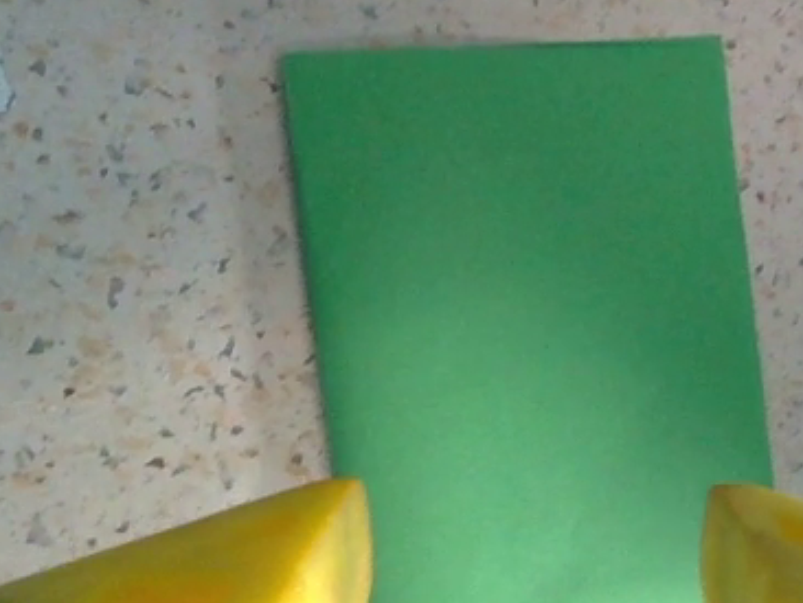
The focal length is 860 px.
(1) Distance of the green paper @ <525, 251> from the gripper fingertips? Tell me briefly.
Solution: The green paper @ <525, 251> sits 82 millimetres from the gripper's fingertips.
